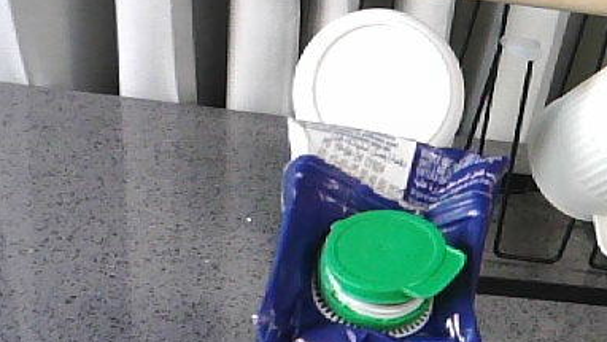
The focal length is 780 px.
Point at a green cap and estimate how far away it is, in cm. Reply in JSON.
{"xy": [388, 260], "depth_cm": 18.8}
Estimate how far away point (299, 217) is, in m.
0.195
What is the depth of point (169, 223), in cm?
49.4
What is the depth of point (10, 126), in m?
0.555
